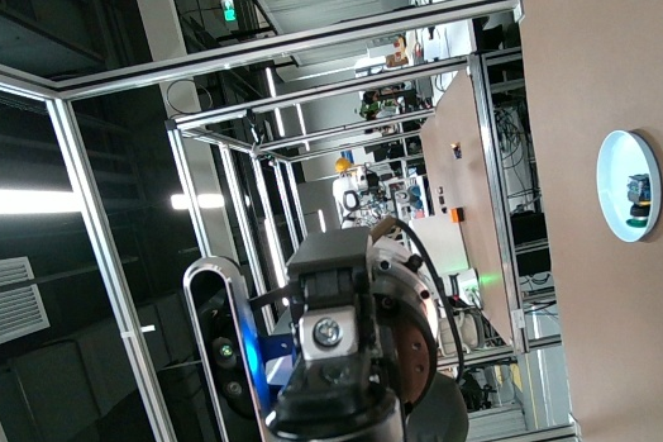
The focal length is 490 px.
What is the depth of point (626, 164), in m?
0.79
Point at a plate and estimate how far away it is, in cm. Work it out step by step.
Position in the image: (625, 155)
Endpoints: (629, 132), (629, 241)
Size in pixels = 241 - 132 = 109 px
Real size: about 17.5 cm
Distance = focal length * real size / size in pixels = 490 * 17.5 / 109 = 78.7 cm
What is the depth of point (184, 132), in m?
1.98
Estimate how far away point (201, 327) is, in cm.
26.9
